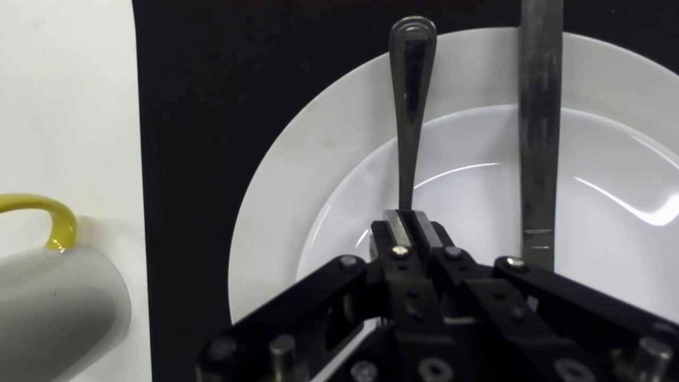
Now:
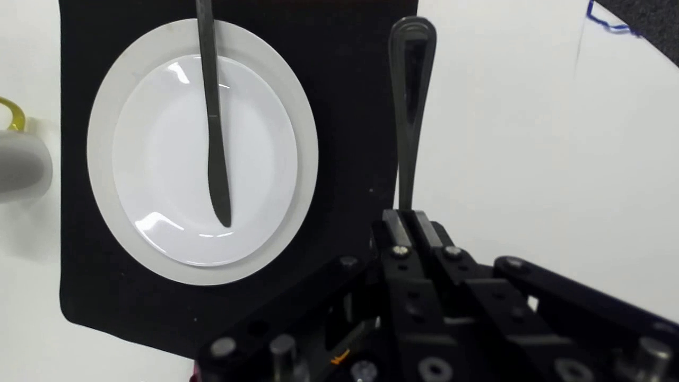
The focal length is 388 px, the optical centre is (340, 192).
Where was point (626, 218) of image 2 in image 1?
out of view
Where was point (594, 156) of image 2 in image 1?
out of view
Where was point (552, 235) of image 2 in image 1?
out of view
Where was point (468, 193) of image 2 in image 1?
out of view
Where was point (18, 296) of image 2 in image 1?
out of view
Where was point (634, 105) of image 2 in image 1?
out of view
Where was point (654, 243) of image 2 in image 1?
out of view
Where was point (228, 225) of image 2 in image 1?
out of view
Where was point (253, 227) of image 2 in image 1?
out of view
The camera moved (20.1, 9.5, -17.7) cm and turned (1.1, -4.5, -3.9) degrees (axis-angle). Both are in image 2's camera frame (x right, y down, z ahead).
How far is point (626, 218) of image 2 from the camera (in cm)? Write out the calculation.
Same point in image 1: out of view, so can't triangulate
Estimated depth ≈ 29.1 cm
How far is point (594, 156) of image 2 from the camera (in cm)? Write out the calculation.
Same point in image 1: out of view, so can't triangulate
Estimated depth ≈ 29.1 cm
